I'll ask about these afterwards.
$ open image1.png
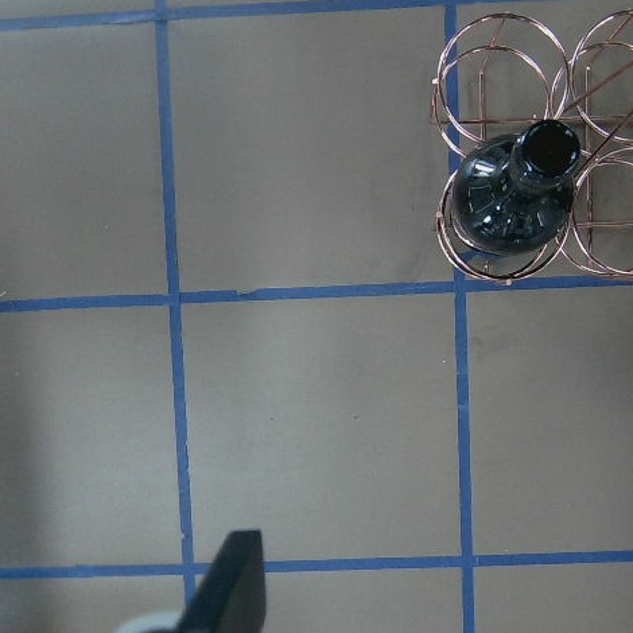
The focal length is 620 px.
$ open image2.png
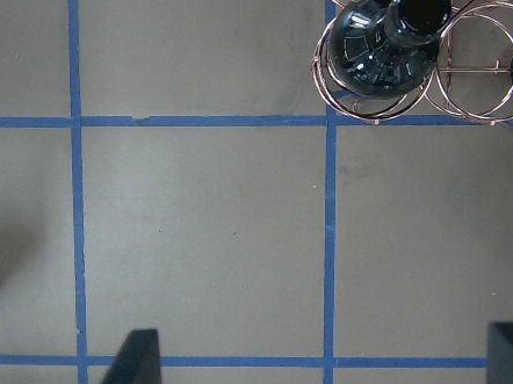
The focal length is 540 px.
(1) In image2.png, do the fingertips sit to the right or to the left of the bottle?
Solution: Left
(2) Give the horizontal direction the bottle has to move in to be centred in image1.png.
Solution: Left
